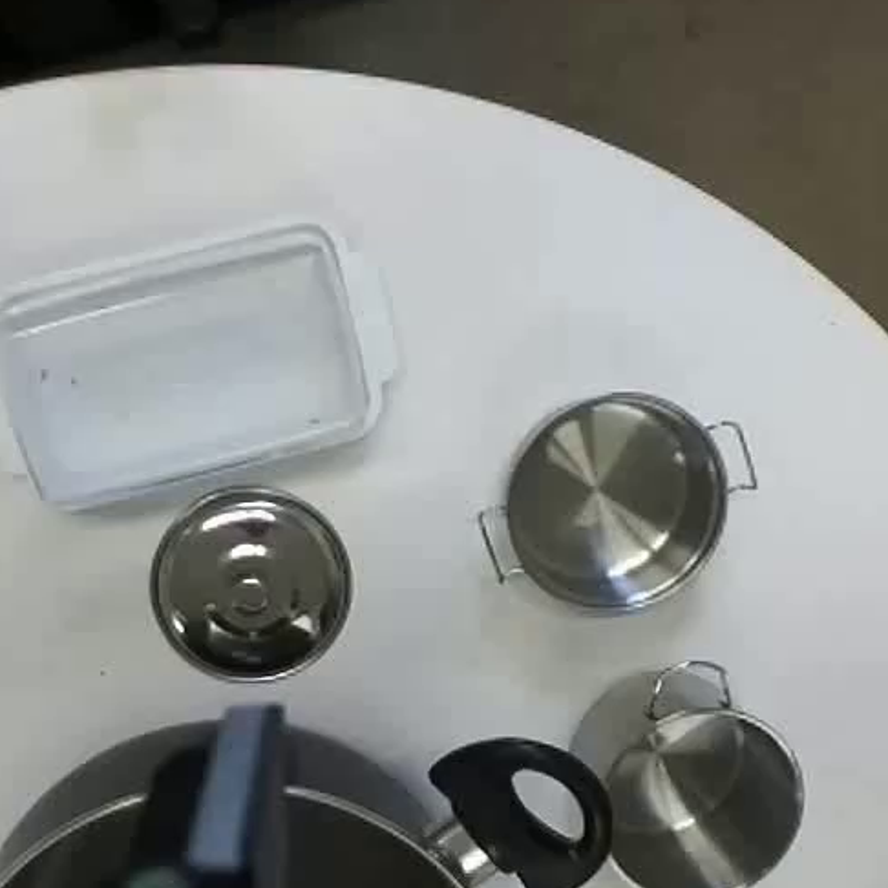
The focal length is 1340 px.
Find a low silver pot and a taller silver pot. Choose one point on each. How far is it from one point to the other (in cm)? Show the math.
Low silver pot: at (616, 501), depth ≈ 60.1 cm
Taller silver pot: at (706, 806), depth ≈ 62.0 cm
Offset across the image ≈ 14.7 cm
Depth offset = 62.0 − 60.1 = 1.9 cm
Distance = √(offset across the image² + depth offset²) = √(14.7² + 1.9²) = 14.8 cm
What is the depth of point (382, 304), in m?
0.595
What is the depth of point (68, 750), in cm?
64.9
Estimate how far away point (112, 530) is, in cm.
62.4
